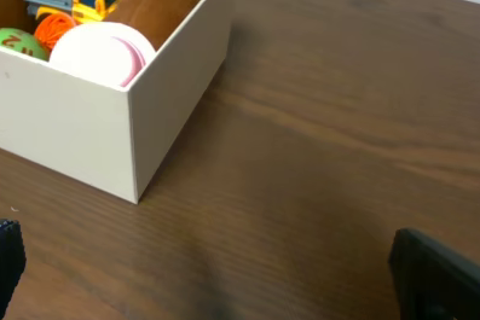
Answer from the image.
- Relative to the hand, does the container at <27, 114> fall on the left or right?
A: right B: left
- B
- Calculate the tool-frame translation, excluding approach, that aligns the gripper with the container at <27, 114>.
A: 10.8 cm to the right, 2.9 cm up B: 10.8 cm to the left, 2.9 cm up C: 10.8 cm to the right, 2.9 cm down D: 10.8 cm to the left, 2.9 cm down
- D
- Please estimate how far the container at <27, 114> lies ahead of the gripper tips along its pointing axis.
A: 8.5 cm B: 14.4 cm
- B
